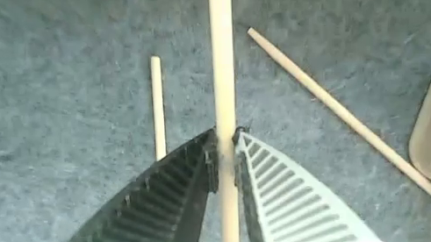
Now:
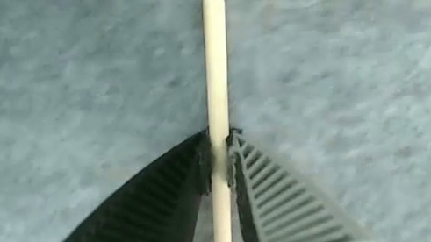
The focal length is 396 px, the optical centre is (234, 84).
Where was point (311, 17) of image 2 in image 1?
[202, 83]
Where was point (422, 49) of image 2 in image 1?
[253, 107]
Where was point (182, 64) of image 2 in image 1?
[137, 96]
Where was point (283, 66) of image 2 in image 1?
[187, 105]
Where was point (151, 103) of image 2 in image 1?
[116, 114]
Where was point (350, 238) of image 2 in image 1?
on the gripper
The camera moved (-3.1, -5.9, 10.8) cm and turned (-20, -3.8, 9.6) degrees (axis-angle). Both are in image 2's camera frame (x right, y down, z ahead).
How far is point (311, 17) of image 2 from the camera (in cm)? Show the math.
Match in image 1: (202, 83)
Lens distortion: small
With the camera's turn undone = (202, 83) rotated by (20, 3.8, -9.6) degrees = (215, -57)
Shift in x = 215 − 311 = -96 px
Pixels from centre = 215 − 234 = -19 px
Depth = (focal length × move right − pixels from centre × move ahead) / shift = (396 × (-3.1) − (-19) × 10.8) / (-96) = (-1227.6 − (-205.2)) / (-96) = -1022.4 / (-96) = 10.7 cm
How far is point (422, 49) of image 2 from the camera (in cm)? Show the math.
Match in image 1: (253, 107)
Lens distortion: small
With the camera's turn undone = (253, 107) rotated by (20, 3.8, -9.6) degrees = (273, -40)
Shift in x = 273 − 422 = -149 px
Pixels from centre = 273 − 234 = 39 px
Depth = (focal length × move right − pixels from centre × move ahead) / shift = (396 × (-3.1) − 39 × 10.8) / (-149) = (-1227.6 − 421.2) / (-149) = -1648.8 / (-149) = 11.1 cm
